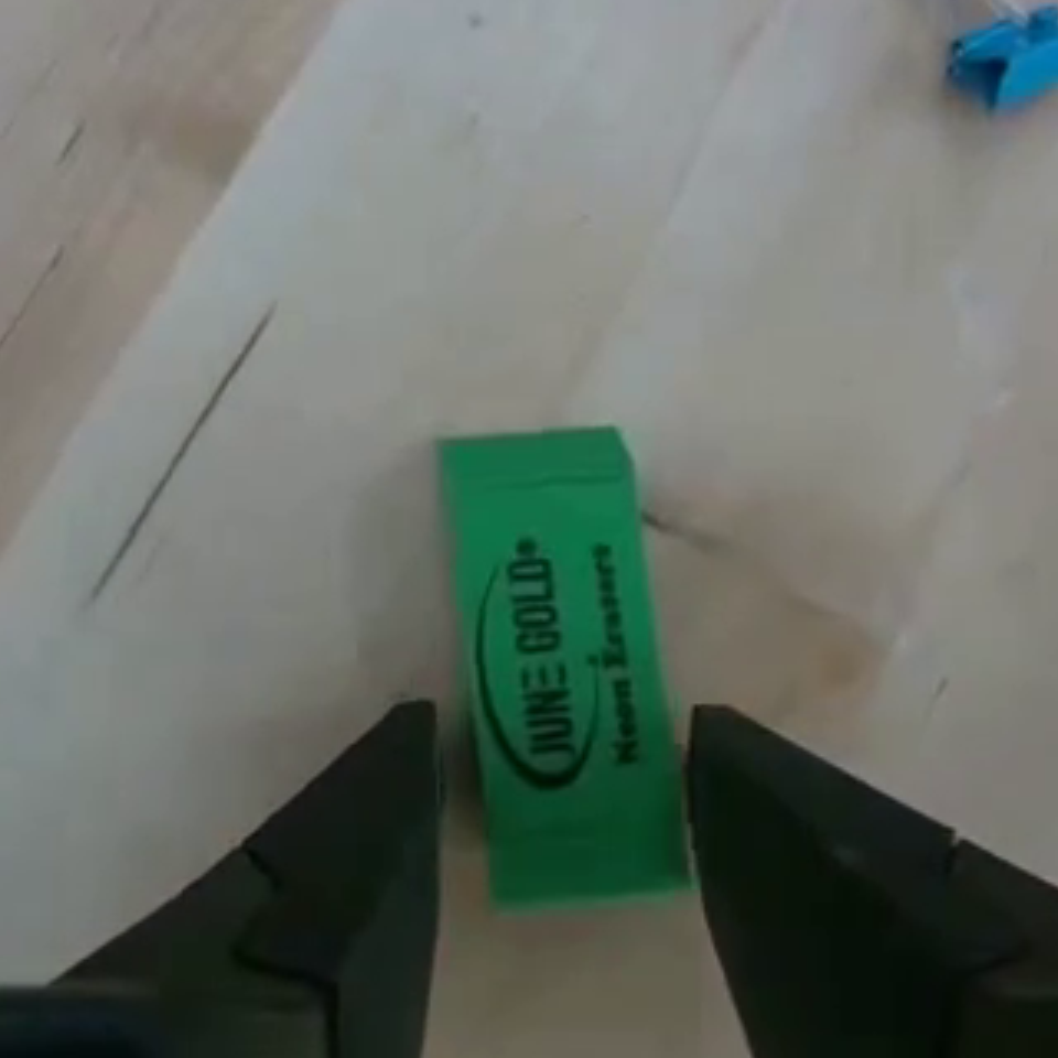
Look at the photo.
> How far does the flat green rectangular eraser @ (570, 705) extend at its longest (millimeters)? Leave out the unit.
46
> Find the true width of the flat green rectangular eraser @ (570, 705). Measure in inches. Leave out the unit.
0.7
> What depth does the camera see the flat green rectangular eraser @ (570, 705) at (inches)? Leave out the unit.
4.1
